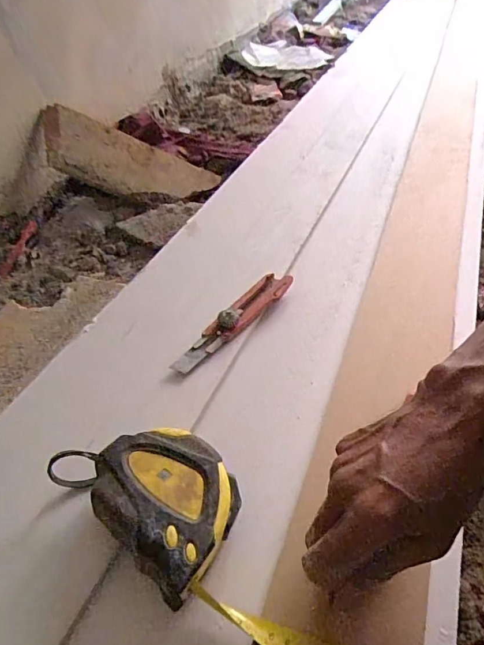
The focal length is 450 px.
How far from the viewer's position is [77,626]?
28.3cm

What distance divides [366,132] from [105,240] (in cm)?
53.3

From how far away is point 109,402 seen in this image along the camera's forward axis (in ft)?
1.389

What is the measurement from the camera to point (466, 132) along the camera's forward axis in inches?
35.18

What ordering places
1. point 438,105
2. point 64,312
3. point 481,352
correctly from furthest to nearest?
1. point 438,105
2. point 64,312
3. point 481,352

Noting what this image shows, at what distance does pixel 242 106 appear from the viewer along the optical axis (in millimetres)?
1073

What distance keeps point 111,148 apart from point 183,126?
0.270 m

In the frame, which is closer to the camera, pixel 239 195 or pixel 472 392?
pixel 472 392

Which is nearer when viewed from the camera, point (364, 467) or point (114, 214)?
point (364, 467)

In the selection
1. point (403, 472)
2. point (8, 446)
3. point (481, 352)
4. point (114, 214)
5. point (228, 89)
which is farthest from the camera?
point (228, 89)

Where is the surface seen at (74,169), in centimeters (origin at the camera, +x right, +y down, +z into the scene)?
(-24.0, -21.9, 68.0)

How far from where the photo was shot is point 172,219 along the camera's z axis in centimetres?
70.4

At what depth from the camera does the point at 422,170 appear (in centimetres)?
76.2

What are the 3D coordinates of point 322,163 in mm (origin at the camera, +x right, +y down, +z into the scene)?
(141, -273, 796)

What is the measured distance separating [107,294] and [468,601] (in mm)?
488

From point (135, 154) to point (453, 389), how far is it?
64.4cm

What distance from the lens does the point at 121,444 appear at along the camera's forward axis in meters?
0.321

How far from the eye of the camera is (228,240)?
2.065ft

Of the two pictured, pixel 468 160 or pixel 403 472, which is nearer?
pixel 403 472

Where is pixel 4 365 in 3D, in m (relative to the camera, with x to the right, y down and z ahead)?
(-0.250, 0.046, 0.488)

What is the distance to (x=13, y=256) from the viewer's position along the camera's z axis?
0.643 metres

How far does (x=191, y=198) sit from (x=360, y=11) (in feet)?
5.303

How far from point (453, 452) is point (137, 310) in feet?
1.240
